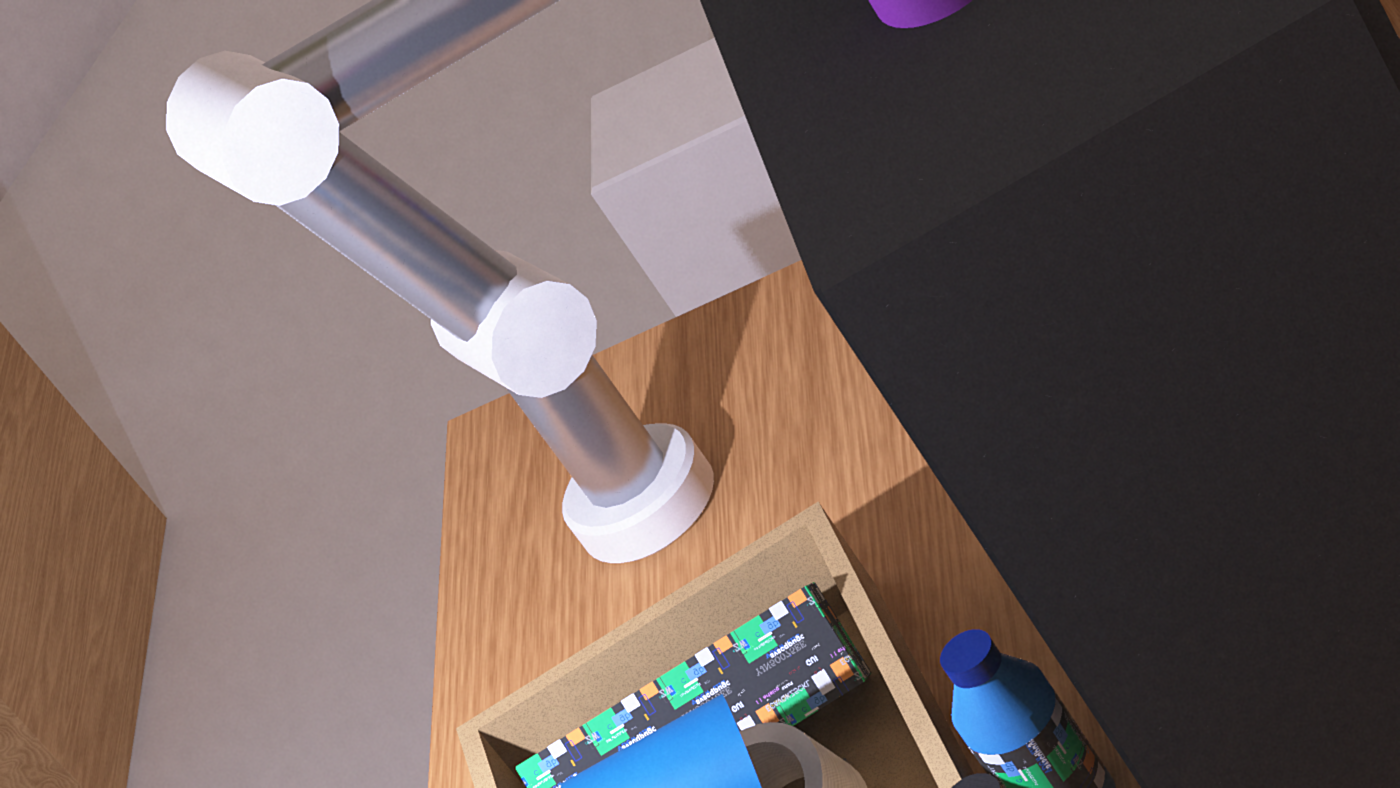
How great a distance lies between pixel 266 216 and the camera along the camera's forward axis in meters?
4.354

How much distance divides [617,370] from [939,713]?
1.743 ft

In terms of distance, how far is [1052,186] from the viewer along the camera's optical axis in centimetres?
154.6

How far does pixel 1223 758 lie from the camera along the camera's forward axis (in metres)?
1.746

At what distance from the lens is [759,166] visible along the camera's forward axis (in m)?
3.342

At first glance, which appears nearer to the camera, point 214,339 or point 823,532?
point 823,532

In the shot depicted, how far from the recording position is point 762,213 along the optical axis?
337.5cm

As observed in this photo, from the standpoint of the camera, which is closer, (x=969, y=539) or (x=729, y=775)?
(x=729, y=775)

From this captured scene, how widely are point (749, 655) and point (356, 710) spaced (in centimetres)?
154.2

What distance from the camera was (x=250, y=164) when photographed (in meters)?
2.049

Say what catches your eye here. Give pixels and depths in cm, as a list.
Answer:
- bottle (1016,719): 185.4 cm

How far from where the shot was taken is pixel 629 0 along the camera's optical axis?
14.050 ft

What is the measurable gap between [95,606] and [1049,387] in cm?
226.1

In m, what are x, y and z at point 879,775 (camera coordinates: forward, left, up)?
(2.018, -0.103, -0.220)

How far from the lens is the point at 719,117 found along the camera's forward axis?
333.1 centimetres

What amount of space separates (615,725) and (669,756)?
0.441 feet

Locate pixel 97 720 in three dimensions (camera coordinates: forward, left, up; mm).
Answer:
(3610, 620, -336)

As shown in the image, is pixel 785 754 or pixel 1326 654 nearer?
pixel 1326 654
